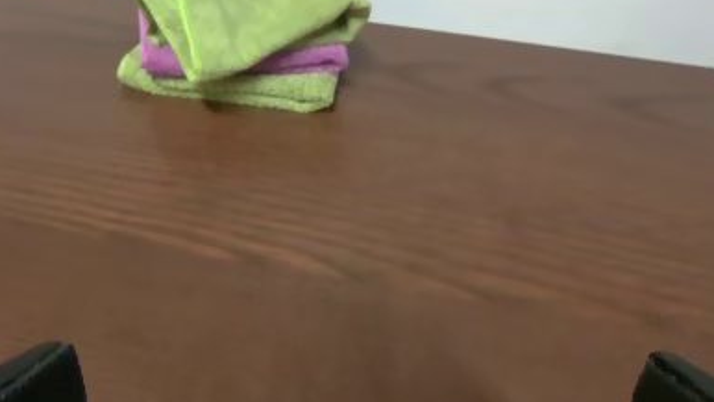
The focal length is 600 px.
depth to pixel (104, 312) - 11.9in.
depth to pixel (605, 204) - 15.7in.
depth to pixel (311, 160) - 16.3in.
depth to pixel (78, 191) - 14.6in.
